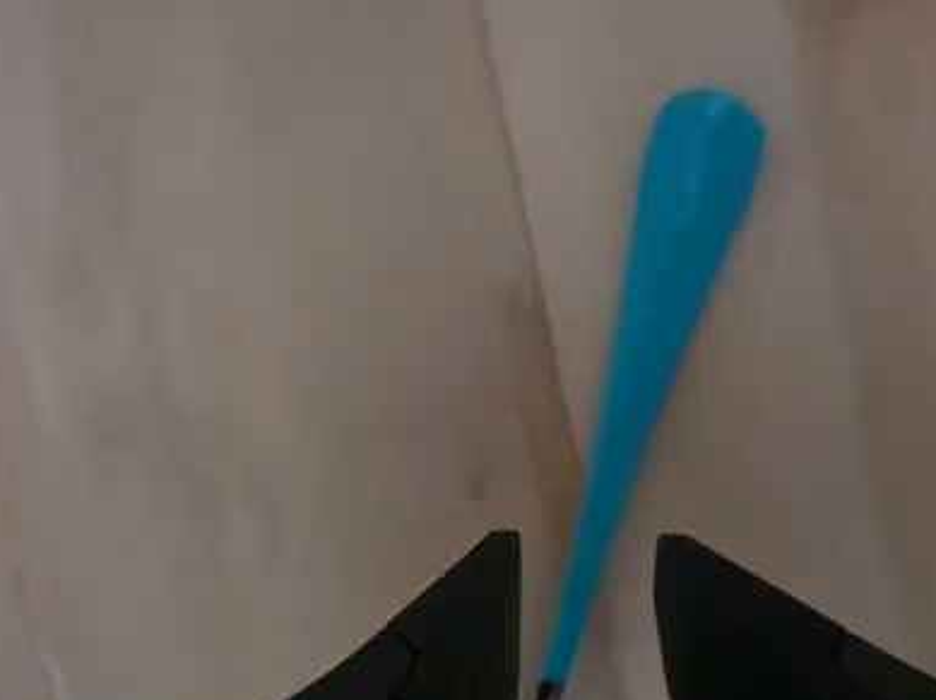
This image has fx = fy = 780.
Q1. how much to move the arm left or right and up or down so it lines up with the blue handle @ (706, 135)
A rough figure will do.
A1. 0.02 metres to the right; 0.06 metres up

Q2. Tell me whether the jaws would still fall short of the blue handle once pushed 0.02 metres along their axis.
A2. yep

